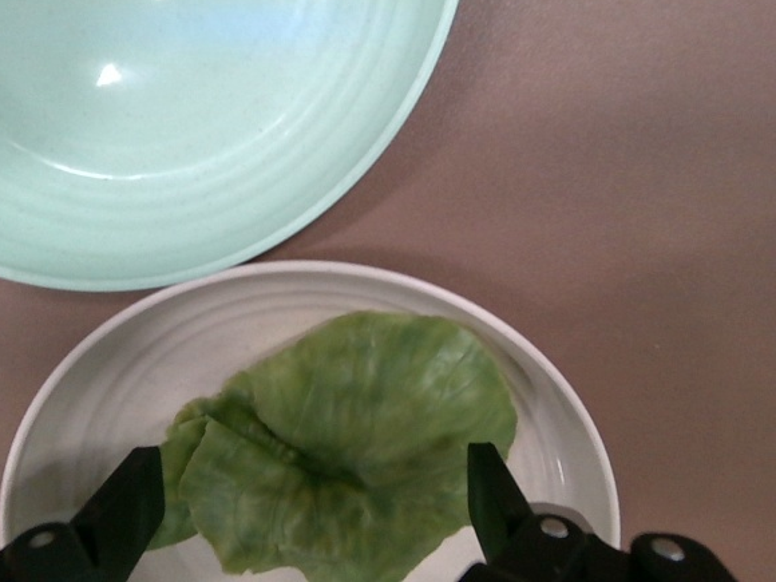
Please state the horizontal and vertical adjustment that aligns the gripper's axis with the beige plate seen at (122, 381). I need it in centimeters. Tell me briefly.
Jog 6.1 cm to the left and 2.2 cm up.
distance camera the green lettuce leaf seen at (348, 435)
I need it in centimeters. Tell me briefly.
Its depth is about 15.2 cm.
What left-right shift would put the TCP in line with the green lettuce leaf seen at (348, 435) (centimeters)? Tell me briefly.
Roughly 1.0 cm to the right.
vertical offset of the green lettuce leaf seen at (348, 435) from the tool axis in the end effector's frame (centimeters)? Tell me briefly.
Just 1.0 cm up.
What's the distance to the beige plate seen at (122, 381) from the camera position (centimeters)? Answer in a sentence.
The camera is 16.2 cm from the beige plate seen at (122, 381).
